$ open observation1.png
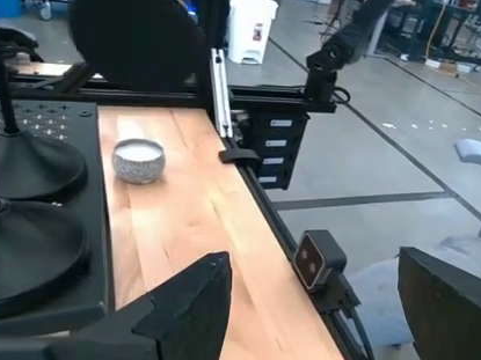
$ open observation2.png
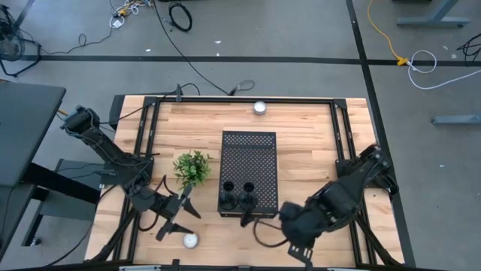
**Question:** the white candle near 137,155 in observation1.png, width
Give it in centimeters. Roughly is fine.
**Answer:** 6 cm

